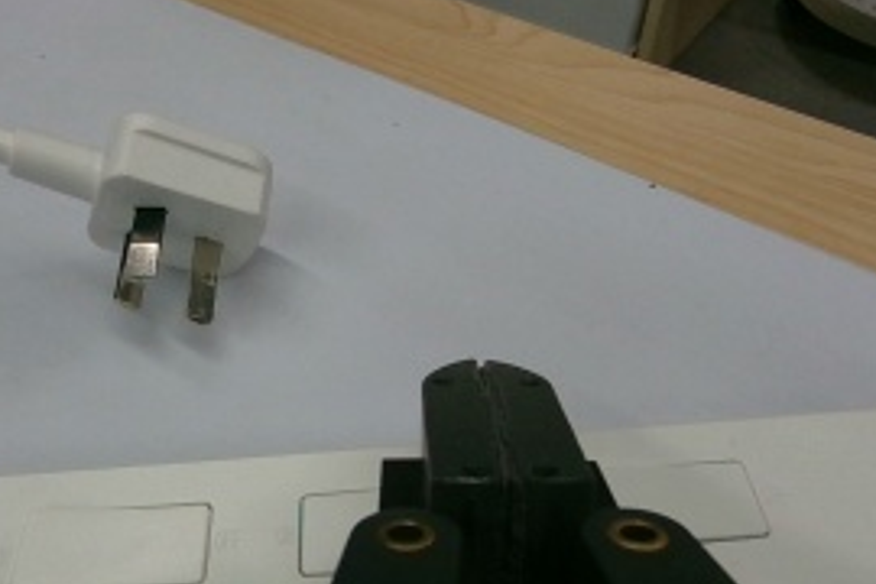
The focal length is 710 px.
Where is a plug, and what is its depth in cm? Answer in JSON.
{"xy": [180, 196], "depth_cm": 14.8}
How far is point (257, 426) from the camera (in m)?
0.153
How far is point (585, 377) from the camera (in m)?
0.160
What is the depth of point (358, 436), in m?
0.151
